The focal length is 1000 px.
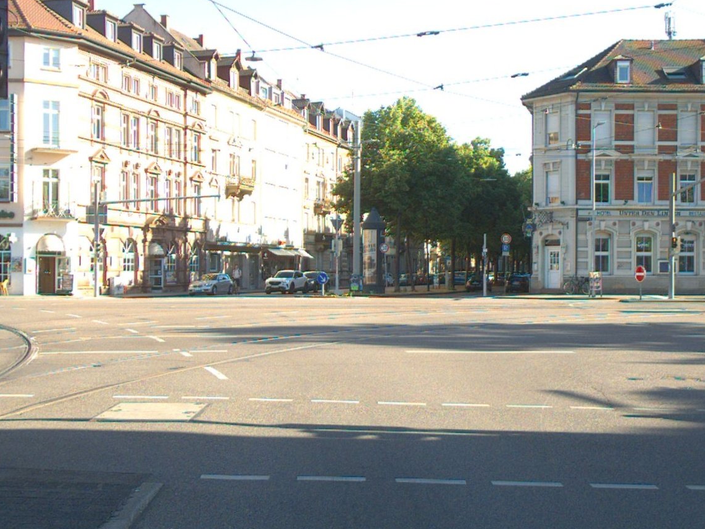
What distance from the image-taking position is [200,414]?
9.46 metres

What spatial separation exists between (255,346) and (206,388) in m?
5.97

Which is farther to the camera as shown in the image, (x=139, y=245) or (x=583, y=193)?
(x=139, y=245)

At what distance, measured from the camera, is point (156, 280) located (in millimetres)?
69883

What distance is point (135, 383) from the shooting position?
1196 centimetres

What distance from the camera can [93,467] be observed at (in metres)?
7.20

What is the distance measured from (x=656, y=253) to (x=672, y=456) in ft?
170

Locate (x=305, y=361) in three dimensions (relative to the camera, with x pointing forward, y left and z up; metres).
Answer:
(14.70, 0.68, -1.36)

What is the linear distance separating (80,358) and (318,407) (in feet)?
20.0

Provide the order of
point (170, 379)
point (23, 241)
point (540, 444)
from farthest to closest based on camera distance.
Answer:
point (23, 241) → point (170, 379) → point (540, 444)

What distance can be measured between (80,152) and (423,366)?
49068 mm

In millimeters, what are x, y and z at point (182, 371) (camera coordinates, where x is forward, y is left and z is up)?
(13399, 2266, -1362)

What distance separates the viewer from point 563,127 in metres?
58.1

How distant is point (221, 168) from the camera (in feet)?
260

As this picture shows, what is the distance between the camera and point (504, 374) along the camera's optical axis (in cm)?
1352

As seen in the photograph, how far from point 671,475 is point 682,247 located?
184 feet

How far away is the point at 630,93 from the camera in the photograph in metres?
57.1

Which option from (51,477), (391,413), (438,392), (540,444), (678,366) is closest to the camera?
(51,477)

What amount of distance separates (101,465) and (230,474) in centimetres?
96

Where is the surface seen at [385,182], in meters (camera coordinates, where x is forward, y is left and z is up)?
(67.25, -2.21, 5.26)

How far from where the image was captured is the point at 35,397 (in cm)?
1063

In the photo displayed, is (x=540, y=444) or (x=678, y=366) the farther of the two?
(x=678, y=366)

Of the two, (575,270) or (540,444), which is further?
(575,270)
